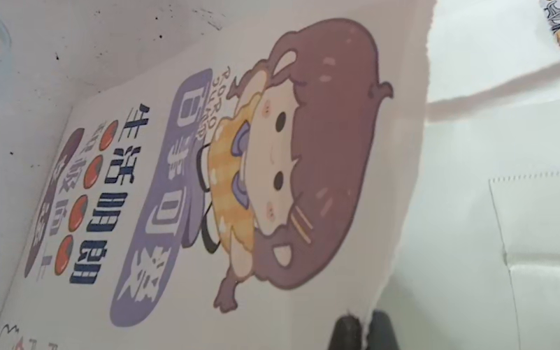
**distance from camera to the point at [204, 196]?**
Approximately 17.3 cm.

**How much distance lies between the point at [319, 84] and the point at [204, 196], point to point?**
Approximately 5.8 cm.

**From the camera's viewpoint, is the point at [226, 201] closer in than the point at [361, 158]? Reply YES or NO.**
NO.

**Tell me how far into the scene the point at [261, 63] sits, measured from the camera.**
Approximately 16.8 cm.

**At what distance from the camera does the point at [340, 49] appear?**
Approximately 13.7 cm.

